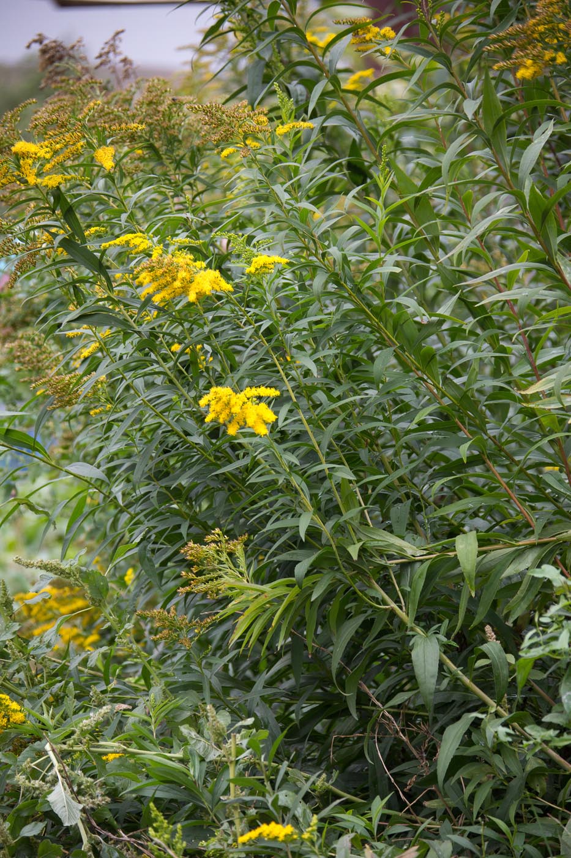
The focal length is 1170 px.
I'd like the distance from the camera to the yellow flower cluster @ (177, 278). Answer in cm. 129.4
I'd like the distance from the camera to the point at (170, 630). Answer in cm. 138.4
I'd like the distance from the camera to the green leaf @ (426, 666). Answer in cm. 119.6
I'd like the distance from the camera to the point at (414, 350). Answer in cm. 133.8
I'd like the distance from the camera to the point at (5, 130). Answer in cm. 133.8
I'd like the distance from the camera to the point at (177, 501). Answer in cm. 149.2
